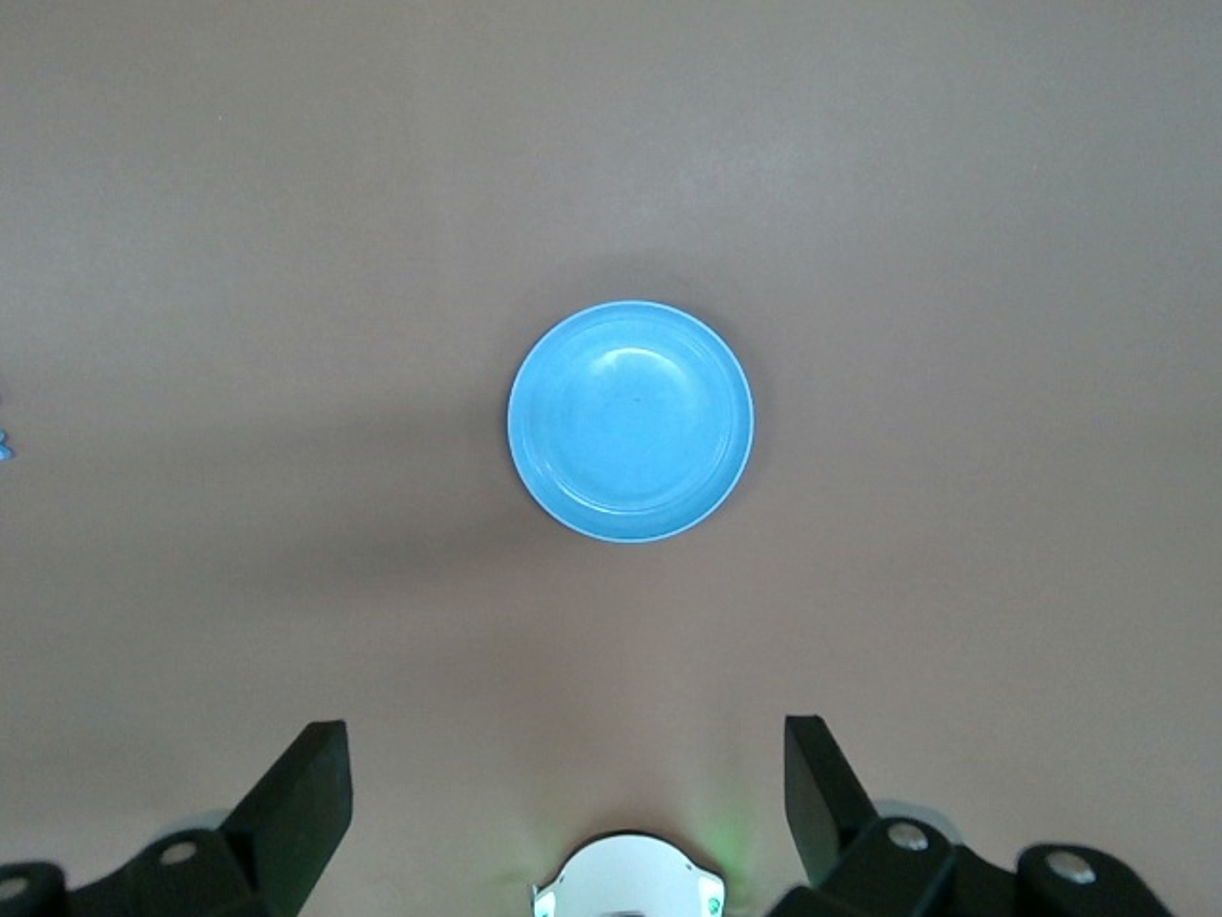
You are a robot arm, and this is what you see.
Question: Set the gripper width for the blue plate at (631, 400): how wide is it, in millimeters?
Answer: 195 millimeters

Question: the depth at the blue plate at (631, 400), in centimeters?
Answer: 60.5 centimeters

